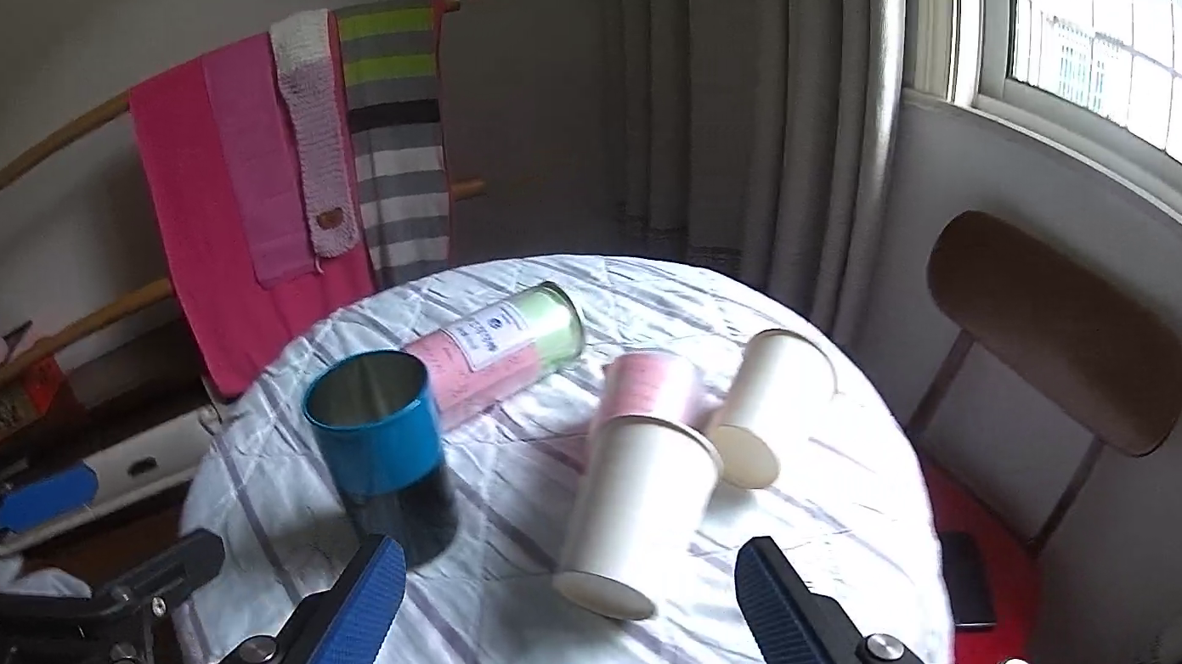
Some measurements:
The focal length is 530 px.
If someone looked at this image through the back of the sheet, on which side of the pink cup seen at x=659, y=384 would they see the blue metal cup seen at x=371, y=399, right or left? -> Right
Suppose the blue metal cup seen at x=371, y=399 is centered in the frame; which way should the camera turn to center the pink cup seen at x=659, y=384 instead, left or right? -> Right
